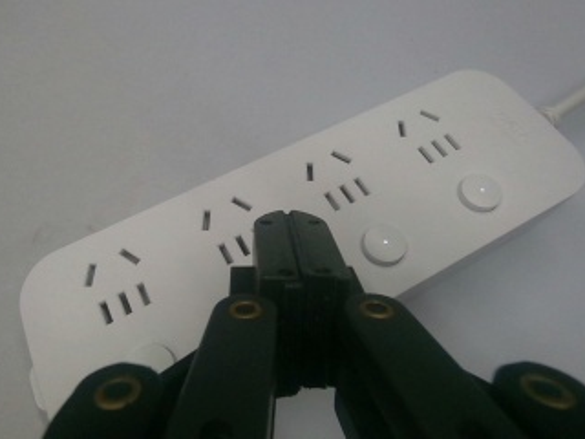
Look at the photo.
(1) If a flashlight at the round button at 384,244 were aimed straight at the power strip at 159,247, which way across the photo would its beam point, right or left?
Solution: Left.
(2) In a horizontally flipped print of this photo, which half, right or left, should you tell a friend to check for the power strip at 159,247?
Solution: Right.
